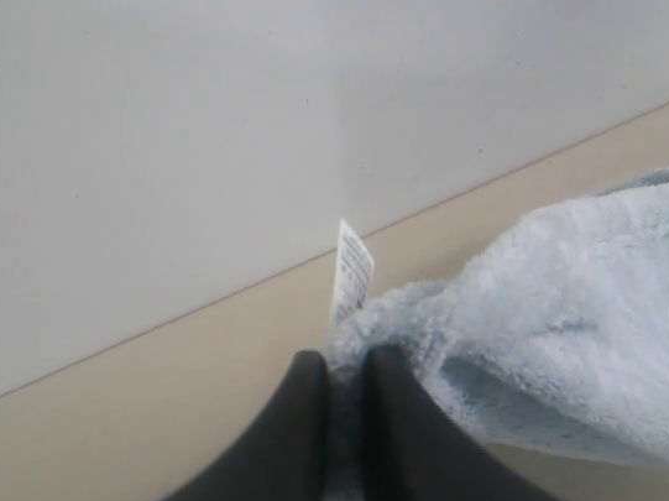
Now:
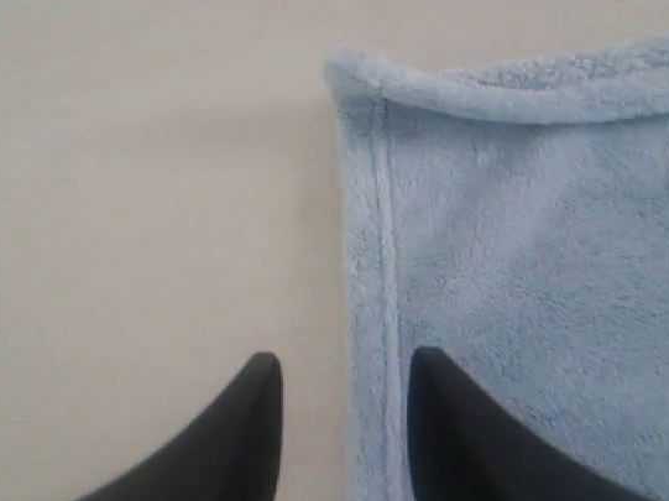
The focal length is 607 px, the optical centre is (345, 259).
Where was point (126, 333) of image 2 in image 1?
out of view
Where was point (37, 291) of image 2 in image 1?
out of view
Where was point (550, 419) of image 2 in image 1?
out of view
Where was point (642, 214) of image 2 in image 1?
hidden
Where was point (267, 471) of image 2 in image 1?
on the gripper
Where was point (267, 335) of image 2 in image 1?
out of view
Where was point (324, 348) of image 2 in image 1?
out of view
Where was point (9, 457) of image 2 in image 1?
out of view
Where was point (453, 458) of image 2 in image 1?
on the gripper
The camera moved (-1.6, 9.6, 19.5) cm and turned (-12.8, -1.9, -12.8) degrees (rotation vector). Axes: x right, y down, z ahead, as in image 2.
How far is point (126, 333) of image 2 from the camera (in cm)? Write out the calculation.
Match in image 1: out of view, so can't triangulate
Depth ≈ 29.8 cm
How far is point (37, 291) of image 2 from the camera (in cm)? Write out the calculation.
Match in image 1: out of view, so can't triangulate
Depth ≈ 32.2 cm
